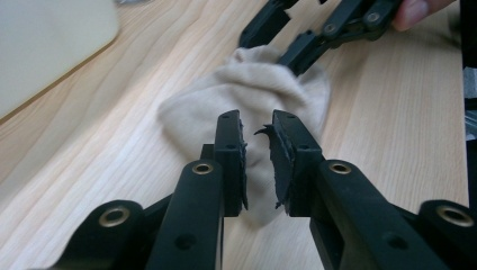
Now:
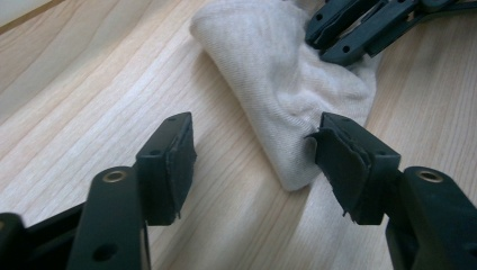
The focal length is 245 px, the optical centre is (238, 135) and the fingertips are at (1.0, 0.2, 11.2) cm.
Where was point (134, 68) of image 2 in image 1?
[122, 132]
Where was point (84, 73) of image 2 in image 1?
[82, 143]
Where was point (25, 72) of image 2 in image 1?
[32, 148]
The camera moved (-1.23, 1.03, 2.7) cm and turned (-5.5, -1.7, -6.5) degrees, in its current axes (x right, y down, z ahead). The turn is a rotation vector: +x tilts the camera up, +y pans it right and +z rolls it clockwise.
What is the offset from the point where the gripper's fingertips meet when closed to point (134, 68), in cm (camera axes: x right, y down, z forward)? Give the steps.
Match in image 1: (122, 132)
Lens distortion: small
Corrected for the turn = (122, 132) rotated by (5.5, 1.7, 6.5) degrees = (132, 96)
Shift in y = 96 - 68 = 28 px
Pixels from centre = 96 - 135 = -39 px
Depth = (focal length × move down - pixels from centre × move ahead) / shift = (245 × 1.03 - (-39) × 2.7) / 28 = (252.35 - (-105.3)) / 28 = 357.65 / 28 = 12.8 cm
Right of the camera = (x - centre x) × depth / focal length = (134 - 238) × 12.8 / 245 = -5.4 cm
Down from the camera = (y - centre y) × depth / focal length = (68 - 135) × 12.8 / 245 = -3.5 cm
From the fingertips = (right, down, depth) - fingertips = (-5.4, -3.5, 12.8) - (1.0, 0.2, 11.2) = (-6.4, -3.7, 1.6) cm
Between the fingers? no
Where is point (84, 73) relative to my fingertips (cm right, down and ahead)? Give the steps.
Match in image 1: (82, 143)
Lens distortion: small
Corrected for the turn = (82, 143) rotated by (5.5, 1.7, 6.5) degrees = (93, 102)
Shift in y = 102 - 73 = 29 px
Pixels from centre = 102 - 135 = -33 px
Depth = (focal length × move down - pixels from centre × move ahead) / shift = (245 × 1.03 - (-33) × 2.7) / 29 = (252.35 - (-89.1)) / 29 = 341.45 / 29 = 11.8 cm
Right of the camera = (x - centre x) × depth / focal length = (84 - 238) × 11.8 / 245 = -7.4 cm
Down from the camera = (y - centre y) × depth / focal length = (73 - 135) × 11.8 / 245 = -3.0 cm
From the fingertips = (right, down, depth) - fingertips = (-7.4, -3.0, 11.8) - (1.0, 0.2, 11.2) = (-8.4, -3.2, 0.6) cm
Between the fingers? no
